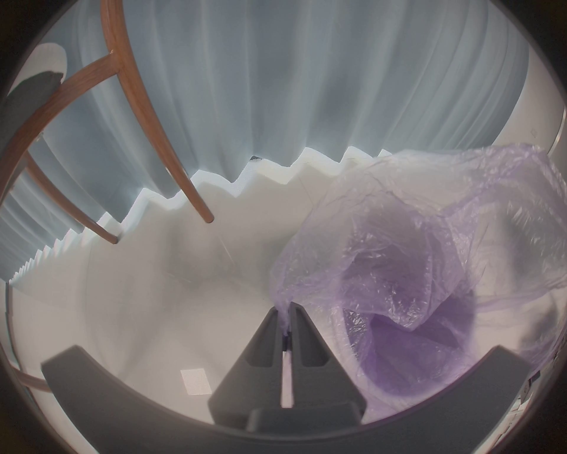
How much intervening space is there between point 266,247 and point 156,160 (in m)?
0.369

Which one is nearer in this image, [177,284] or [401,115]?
[177,284]

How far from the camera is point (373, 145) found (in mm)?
530

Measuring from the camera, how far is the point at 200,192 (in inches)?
17.70

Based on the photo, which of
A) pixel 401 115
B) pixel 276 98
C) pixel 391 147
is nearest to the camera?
pixel 276 98

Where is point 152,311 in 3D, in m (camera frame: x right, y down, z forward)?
(-0.314, 0.200, 0.269)

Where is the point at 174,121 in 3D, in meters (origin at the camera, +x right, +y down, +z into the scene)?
(-0.281, -0.272, 0.292)

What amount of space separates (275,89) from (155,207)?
19.51 inches

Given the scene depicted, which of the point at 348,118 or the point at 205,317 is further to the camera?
the point at 348,118

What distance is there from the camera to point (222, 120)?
28.9cm

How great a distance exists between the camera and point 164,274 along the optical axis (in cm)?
31.7

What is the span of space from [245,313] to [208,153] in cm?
41.7

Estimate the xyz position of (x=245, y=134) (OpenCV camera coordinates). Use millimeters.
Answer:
(-108, -265, 388)

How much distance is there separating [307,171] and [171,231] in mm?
485

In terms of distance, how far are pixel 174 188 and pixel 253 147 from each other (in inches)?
10.93

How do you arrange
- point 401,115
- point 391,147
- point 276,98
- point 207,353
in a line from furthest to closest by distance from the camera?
point 391,147
point 401,115
point 276,98
point 207,353

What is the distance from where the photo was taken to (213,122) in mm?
283

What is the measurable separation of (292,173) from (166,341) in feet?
1.981

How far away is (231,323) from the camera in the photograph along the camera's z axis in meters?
0.283

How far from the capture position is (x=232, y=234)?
38.6cm

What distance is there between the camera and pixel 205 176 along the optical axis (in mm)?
483

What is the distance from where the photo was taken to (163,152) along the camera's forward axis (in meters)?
0.187

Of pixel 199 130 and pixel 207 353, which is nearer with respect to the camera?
pixel 207 353
